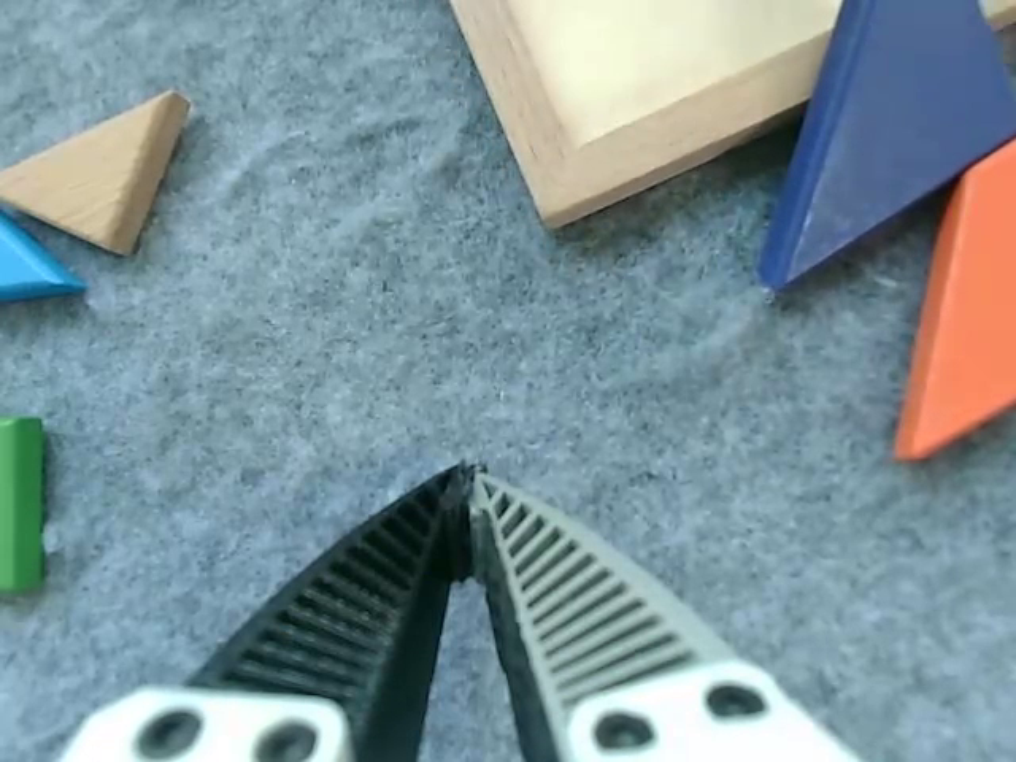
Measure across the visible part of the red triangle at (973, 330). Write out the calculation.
Physical span ~ 4.7 cm
Edges: (952, 439), (1009, 145)
Span in pixels = sqrt((1009 - 952)**2 + (439 - 145)**2) = 299 px
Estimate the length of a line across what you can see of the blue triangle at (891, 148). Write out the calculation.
Physical span ~ 2.5 cm
Edges: (806, 121), (961, 171)
Span in pixels = sqrt((961 - 806)**2 + (171 - 121)**2) = 163 px
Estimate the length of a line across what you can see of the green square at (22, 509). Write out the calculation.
Physical span ~ 3.4 cm
Edges: (22, 419), (22, 591)
Span in pixels = 591 - 419 = 172 px
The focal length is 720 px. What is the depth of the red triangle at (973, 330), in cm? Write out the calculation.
Distance = focal length * physical span / span in pixels = 720 * 4.7 / 299 = 11.3 cm
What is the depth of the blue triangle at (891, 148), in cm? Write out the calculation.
Distance = focal length * physical span / span in pixels = 720 * 2.5 / 163 = 11.0 cm
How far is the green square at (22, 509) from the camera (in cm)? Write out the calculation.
Distance = focal length * physical span / span in pixels = 720 * 3.4 / 172 = 14.2 cm
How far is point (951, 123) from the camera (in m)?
0.112
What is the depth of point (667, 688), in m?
0.073
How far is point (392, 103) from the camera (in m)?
0.141
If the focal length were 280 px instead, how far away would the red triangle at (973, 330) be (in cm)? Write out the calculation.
Distance = focal length * physical span / span in pixels = 280 * 4.7 / 299 = 4.4 cm
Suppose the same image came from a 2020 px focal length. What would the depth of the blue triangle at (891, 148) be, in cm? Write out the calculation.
Distance = focal length * physical span / span in pixels = 2020 * 2.5 / 163 = 31.0 cm
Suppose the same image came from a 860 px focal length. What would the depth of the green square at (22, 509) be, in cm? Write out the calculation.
Distance = focal length * physical span / span in pixels = 860 * 3.4 / 172 = 17.0 cm
